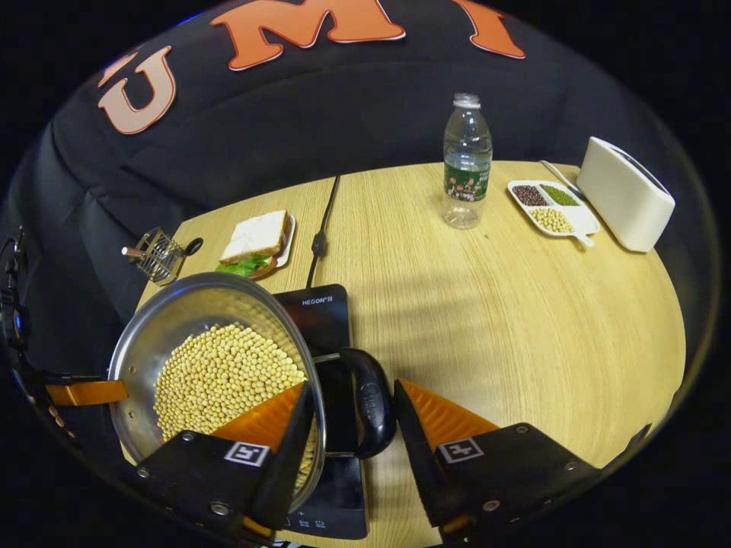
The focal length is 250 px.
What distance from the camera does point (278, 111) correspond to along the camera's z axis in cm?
36.9

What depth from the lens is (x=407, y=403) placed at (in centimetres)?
11.0

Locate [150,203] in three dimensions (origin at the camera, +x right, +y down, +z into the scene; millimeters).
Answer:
(-643, -252, 497)

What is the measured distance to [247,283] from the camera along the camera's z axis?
0.185 m

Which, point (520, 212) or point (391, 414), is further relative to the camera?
point (520, 212)

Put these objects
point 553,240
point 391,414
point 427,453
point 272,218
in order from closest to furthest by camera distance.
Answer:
point 427,453
point 391,414
point 553,240
point 272,218

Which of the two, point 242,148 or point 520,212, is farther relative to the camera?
point 242,148

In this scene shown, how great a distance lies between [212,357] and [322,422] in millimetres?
167

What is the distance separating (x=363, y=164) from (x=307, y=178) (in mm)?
136

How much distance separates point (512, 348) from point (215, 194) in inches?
27.66

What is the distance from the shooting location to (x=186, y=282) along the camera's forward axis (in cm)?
20.5

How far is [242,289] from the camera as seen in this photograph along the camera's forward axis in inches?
7.58

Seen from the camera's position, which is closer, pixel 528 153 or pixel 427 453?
pixel 427 453

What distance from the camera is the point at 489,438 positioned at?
0.064 metres

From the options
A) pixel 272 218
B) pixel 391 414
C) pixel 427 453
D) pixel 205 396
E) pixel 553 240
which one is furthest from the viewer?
pixel 272 218

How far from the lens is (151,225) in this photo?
566mm

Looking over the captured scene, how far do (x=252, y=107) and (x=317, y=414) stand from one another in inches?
22.38

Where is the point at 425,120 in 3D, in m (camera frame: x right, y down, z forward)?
(0.134, -0.368, 0.414)

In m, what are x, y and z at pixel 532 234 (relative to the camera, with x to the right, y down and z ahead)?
(0.259, -0.069, 0.310)

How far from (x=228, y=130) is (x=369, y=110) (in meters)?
0.305

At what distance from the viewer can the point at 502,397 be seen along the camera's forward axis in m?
0.190

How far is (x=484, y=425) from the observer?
8.0 cm

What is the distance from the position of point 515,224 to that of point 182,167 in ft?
2.398
